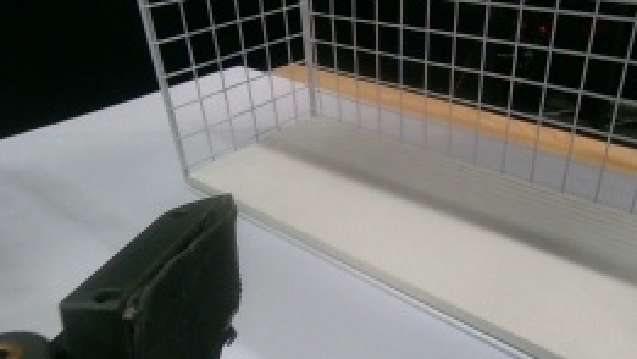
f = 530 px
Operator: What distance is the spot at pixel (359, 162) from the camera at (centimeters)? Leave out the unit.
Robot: 45.5
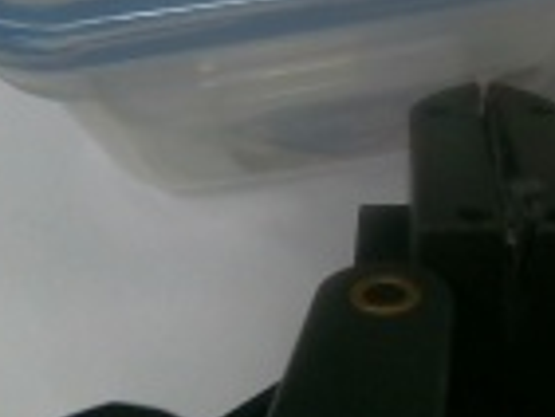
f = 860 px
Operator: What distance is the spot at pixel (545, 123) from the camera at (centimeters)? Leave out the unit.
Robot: 8.7
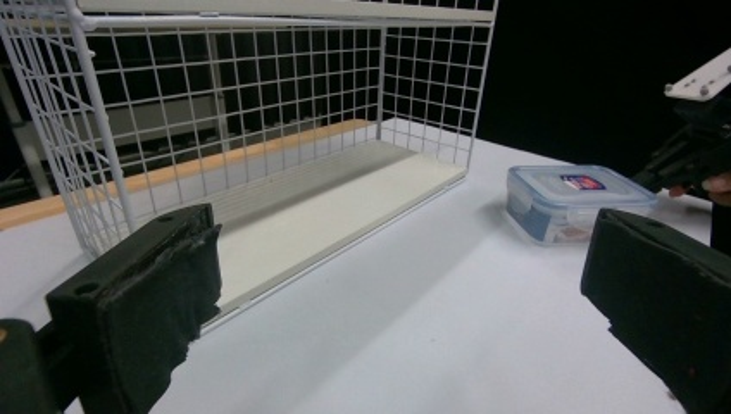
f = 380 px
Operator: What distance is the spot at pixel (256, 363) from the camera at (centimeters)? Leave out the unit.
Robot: 23.2
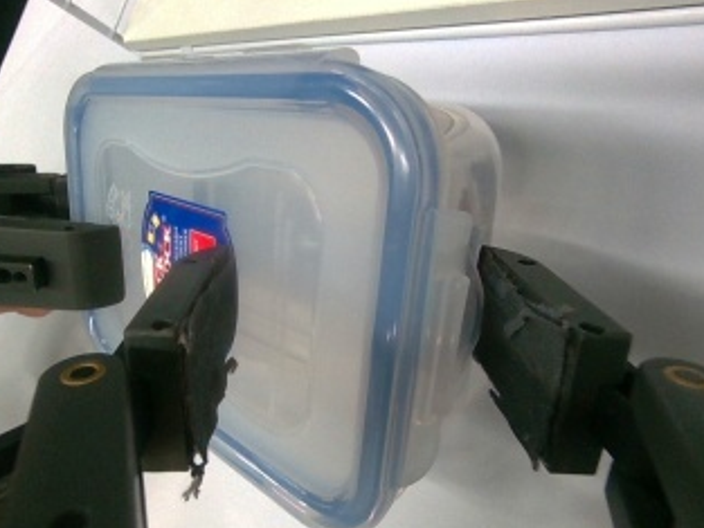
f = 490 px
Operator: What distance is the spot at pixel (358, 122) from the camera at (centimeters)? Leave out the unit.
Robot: 7.1
